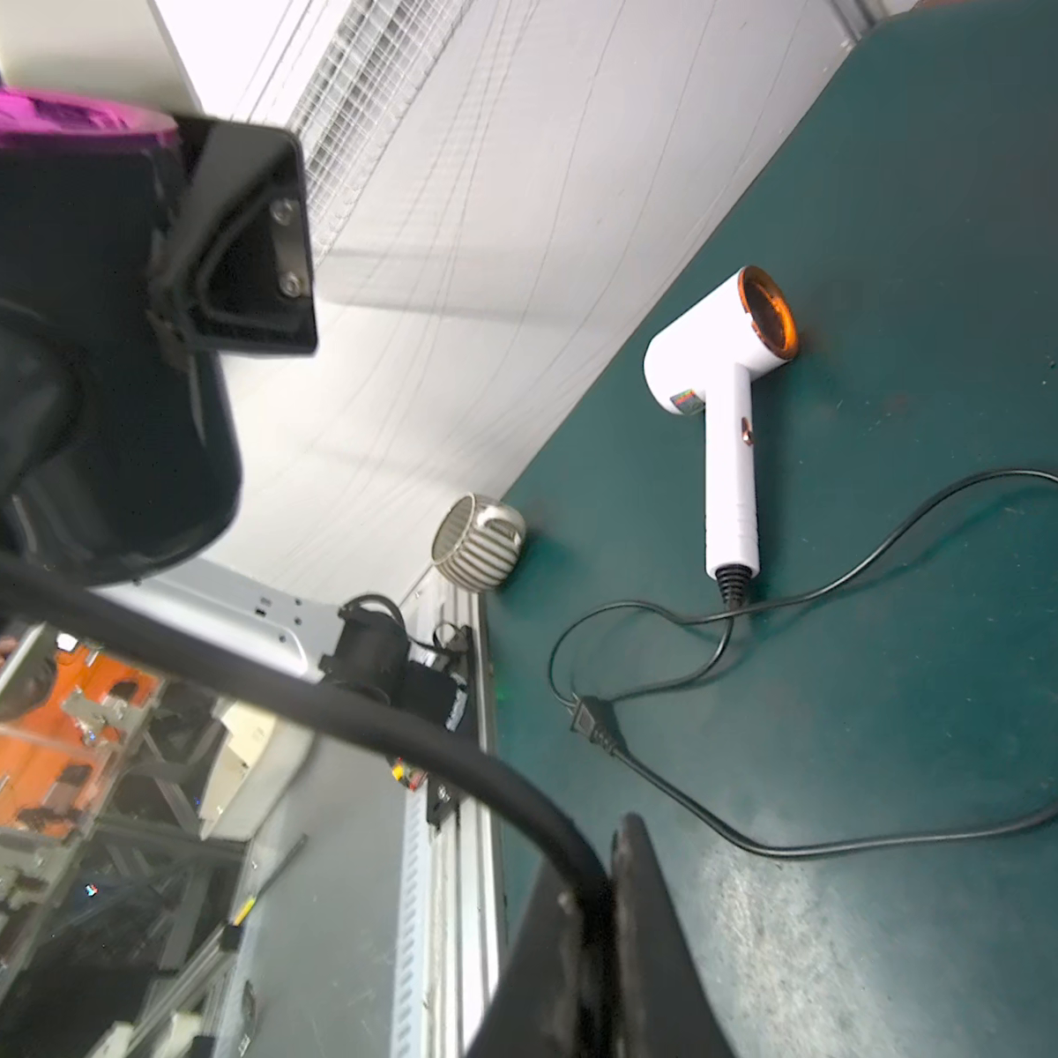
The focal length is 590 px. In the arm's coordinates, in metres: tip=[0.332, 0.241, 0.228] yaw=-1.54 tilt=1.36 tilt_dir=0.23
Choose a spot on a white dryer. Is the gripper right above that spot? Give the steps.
White dryer: at (720, 412)
Spot straight below the gripper: (592, 853)
Offset right in the picture ≈ -0.037 m (as if seen from straight overhead; perspective puts the point's pixel right of the landing spot)
Offset up in the picture ≈ 0.346 m
Picture right, in the arm's axes = (cos(yaw), sin(yaw)) = (cos(-1.54), sin(-1.54)) = (0.031, -1.000)
Picture up, in the arm's axes = (-sin(yaw), cos(yaw)) = (1.000, 0.031)
Move = offset right · picture right + offset up · picture up = -0.037 · (0.031, -1.000) + 0.346 · (1.000, 0.031) = (0.345, 0.048) m
Goal = tip + move = (0.332, 0.241) + (0.345, 0.048) = (0.677, 0.289) m
Length of the move = √(0.345² + 0.048²) = 0.348 m
Lined up (within 0.02 m)? 0.348 ≥ 0.02, so no
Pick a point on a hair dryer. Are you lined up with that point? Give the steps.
Hair dryer: at (730, 468)
Spot straight below the gripper: (592, 853)
Offset right in the picture ≈ -0.046 m (as if seen from straight overhead; perspective puts the point's pixel right of the landing spot)
Offset up in the picture ≈ 0.301 m
Picture right, in the arm's axes = (cos(yaw), sin(yaw)) = (cos(-1.54), sin(-1.54)) = (0.031, -1.000)
Picture up, in the arm's axes = (-sin(yaw), cos(yaw)) = (1.000, 0.031)
Move = offset right · picture right + offset up · picture up = -0.046 · (0.031, -1.000) + 0.301 · (1.000, 0.031) = (0.300, 0.055) m
Goal = tip + move = (0.332, 0.241) + (0.300, 0.055) = (0.632, 0.296) m
Length of the move = √(0.300² + 0.055²) = 0.305 m
Lined up (within 0.02 m)? 0.305 ≥ 0.02, so no
